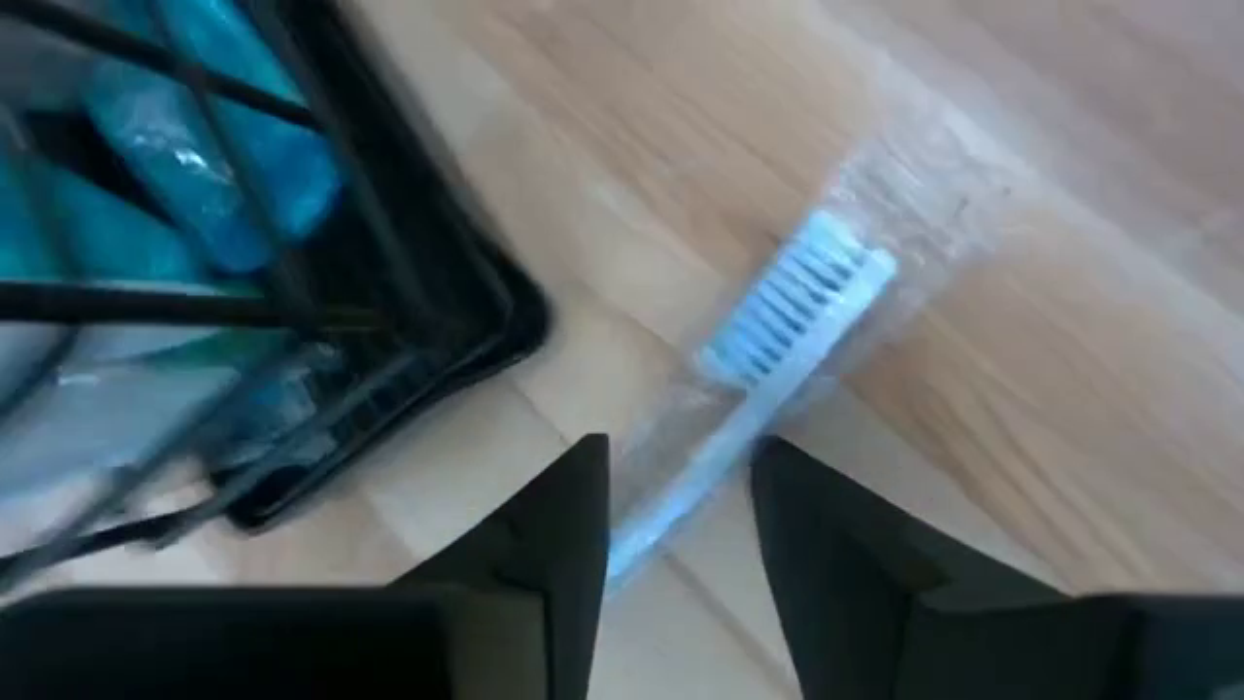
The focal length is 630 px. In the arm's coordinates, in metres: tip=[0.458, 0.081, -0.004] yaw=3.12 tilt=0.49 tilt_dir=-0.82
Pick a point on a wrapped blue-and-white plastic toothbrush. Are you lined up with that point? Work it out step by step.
Wrapped blue-and-white plastic toothbrush: pixel (778, 350)
Going straight down, the gripper lands at: (689, 455)
Gap right in the picture ~ 0.016 m
Gap up in the picture ~ 0.019 m
Picture right, in the arm's axes = (cos(yaw), sin(yaw)) = (cos(3.12), sin(3.12)) = (-1.000, 0.022)
Picture up, in the arm's axes = (-sin(yaw), cos(yaw)) = (-0.022, -1.000)
Move = gap right * picture right + gap up * picture up = 0.016 * (-1.000, 0.022) + 0.019 * (-0.022, -1.000) = (-0.016, -0.019) m
Target = tip + move = (0.458, 0.081) + (-0.016, -0.019) = (0.442, 0.062) m
Length of the move = sqrt((-0.016)**2 + (-0.019)**2) = 0.025 m
Lined up (within 0.02 m)? 0.025 >= 0.02, so no
